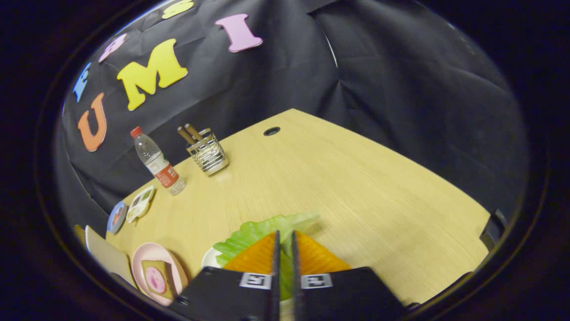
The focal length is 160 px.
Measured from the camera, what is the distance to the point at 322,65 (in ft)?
2.211

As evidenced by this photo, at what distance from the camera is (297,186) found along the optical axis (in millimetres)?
257

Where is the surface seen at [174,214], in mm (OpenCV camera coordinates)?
(-268, 148, 292)

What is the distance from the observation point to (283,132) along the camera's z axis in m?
0.456

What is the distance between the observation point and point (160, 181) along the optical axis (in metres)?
0.325

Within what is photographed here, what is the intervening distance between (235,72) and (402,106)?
29.21 inches

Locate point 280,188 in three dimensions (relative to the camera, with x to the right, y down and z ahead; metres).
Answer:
(-0.009, 0.054, 0.266)

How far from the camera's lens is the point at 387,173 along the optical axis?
20.9 cm

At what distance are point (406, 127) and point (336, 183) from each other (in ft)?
1.780

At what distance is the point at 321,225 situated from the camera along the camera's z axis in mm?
182

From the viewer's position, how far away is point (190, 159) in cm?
56.0

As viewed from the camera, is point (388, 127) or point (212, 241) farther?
point (388, 127)

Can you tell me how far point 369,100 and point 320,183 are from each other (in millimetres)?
624

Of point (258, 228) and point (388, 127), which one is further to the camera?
point (388, 127)

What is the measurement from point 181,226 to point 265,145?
312 mm

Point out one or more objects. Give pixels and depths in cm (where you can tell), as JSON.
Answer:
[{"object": "counter", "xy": [358, 188], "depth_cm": 20.9}, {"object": "bottle", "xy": [157, 161], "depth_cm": 30.9}, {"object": "small square black-and-white marker", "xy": [255, 280]}]

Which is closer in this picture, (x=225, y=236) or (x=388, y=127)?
(x=225, y=236)

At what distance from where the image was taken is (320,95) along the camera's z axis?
76.7cm
